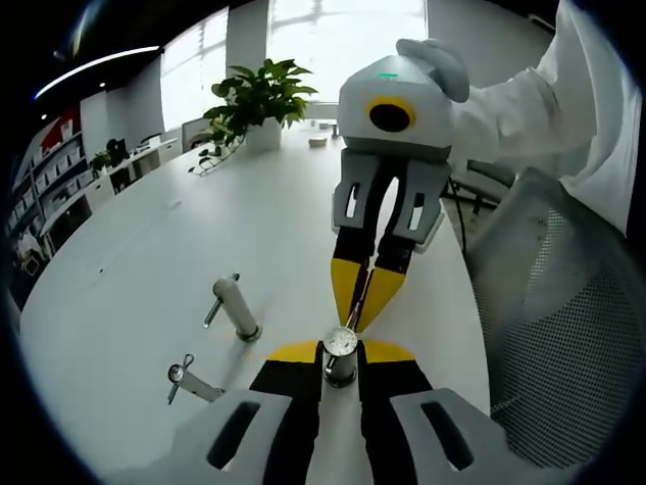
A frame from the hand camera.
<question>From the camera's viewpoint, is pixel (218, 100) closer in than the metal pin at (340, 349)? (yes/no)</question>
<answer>No</answer>
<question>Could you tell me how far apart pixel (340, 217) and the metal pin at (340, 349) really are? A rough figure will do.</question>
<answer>Around 0.09 m</answer>
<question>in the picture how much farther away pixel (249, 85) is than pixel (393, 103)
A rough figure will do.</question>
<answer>Around 0.50 m</answer>
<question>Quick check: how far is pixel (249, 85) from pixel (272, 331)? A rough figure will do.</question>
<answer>Around 0.80 m</answer>
